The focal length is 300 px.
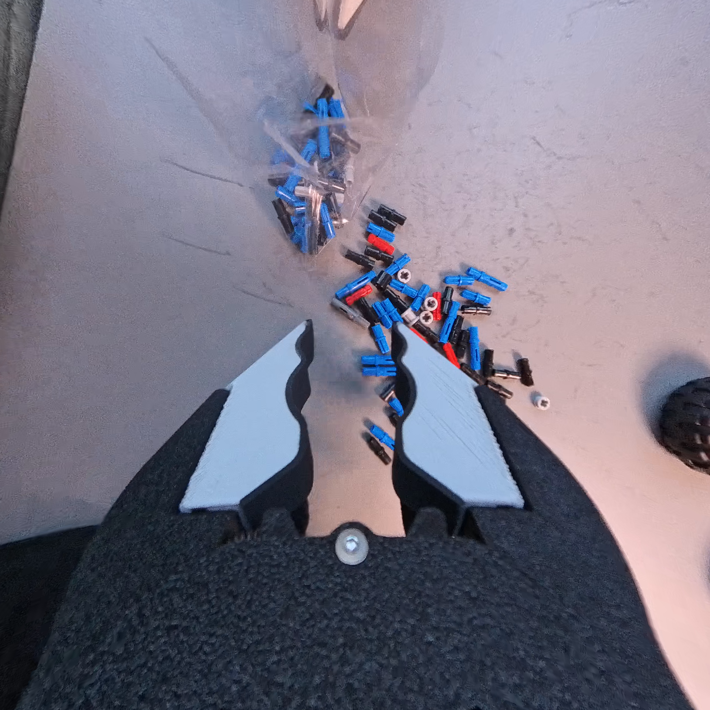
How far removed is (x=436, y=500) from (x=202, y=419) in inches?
2.50

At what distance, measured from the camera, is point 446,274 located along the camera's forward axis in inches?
6.65

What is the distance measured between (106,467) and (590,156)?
31.9cm

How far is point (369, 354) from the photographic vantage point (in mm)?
163

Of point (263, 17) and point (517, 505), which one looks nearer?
point (517, 505)

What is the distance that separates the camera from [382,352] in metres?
0.16

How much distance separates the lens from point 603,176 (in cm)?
18.0

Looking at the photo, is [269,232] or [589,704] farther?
[269,232]

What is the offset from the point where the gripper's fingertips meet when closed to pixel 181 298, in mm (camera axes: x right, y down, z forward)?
(-89, -14, 0)

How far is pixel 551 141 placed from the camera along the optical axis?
176mm

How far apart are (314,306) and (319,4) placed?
114 millimetres

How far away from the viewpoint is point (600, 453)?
17.8 centimetres

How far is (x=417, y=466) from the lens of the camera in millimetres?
70

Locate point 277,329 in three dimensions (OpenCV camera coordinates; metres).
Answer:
(-0.041, -0.014, 0.158)

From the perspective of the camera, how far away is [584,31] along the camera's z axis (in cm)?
17.9

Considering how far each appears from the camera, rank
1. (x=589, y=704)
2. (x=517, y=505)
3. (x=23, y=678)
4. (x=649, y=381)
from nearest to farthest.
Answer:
(x=589, y=704) → (x=517, y=505) → (x=23, y=678) → (x=649, y=381)

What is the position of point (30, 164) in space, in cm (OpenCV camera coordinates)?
(-15.7, -9.2, 14.4)

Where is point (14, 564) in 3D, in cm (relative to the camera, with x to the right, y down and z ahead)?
(-14.9, 9.1, 13.0)

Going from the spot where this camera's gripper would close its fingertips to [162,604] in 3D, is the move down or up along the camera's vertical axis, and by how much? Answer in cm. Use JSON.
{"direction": "down", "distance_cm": 5.2}

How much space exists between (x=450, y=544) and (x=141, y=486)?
2.55 inches

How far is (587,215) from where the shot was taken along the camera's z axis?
179mm

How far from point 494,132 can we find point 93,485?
0.29 meters

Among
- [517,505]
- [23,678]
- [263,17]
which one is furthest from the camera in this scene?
[263,17]

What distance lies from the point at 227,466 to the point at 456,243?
0.525 ft

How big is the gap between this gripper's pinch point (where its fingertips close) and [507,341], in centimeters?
9.1

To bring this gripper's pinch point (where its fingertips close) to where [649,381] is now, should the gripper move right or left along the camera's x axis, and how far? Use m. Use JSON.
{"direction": "right", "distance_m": 0.180}
